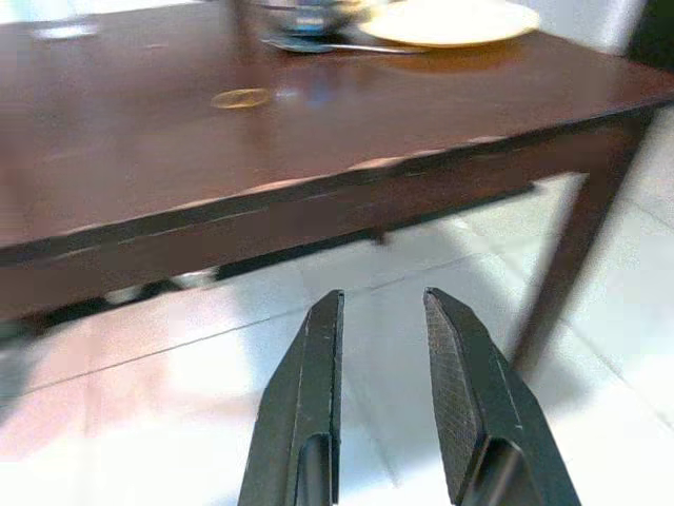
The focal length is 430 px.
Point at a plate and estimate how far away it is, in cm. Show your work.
Pixel: (390, 21)
Opposite edges: (360, 23), (538, 23)
Size in pixels = 538 - 360 = 178 px
Real size ≈ 20.1 cm
Distance from the camera = focal length * real size / size in pixels = 430 * 20.1 / 178 = 48.6 cm
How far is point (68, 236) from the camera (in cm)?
24.5
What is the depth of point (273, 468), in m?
0.063
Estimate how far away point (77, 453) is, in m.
0.796
